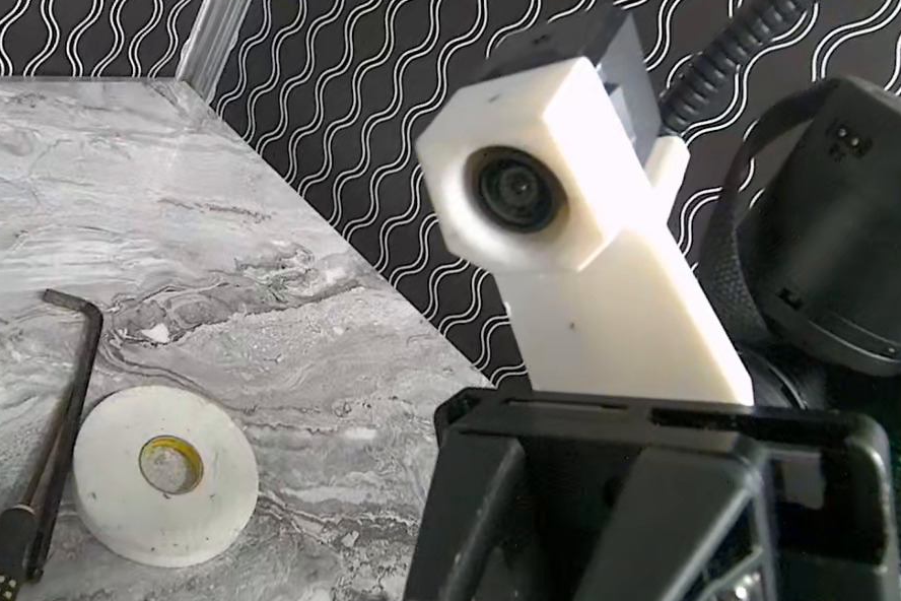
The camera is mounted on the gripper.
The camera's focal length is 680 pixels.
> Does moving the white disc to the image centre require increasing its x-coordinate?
yes
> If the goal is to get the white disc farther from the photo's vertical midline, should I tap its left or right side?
right
